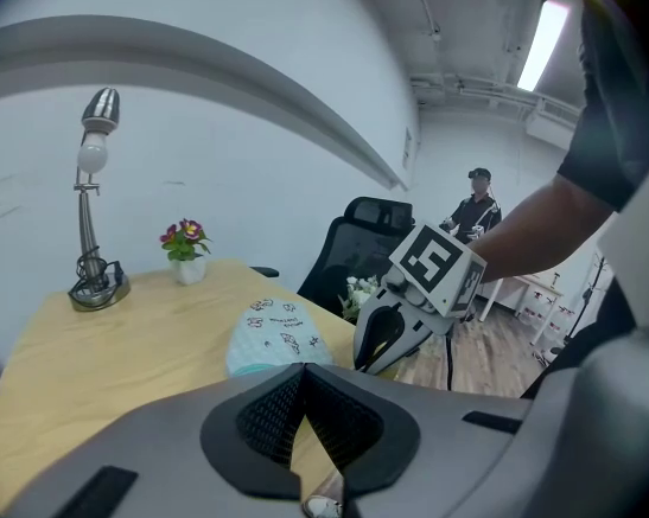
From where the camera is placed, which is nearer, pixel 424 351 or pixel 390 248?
pixel 390 248

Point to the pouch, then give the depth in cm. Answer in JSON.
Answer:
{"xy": [268, 332], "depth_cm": 17.7}

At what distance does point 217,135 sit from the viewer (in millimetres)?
571

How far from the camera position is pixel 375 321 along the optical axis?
0.772 ft

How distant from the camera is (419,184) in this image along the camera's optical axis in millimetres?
2853

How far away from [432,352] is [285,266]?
1.373 m

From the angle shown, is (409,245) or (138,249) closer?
(409,245)

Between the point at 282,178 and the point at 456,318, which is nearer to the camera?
the point at 456,318

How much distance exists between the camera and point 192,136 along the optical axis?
0.496 metres

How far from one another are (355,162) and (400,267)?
61.08 inches

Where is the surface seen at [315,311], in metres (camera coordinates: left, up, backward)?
(0.018, -0.107, -0.357)

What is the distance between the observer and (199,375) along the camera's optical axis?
16.0 centimetres

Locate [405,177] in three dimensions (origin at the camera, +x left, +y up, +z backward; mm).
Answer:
(-1196, 1209, -2477)

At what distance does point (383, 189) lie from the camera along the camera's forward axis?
2.226 meters

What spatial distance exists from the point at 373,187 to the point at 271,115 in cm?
143.9

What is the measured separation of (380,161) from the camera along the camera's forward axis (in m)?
1.678

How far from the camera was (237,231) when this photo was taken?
0.781 m

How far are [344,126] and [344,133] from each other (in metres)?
0.103
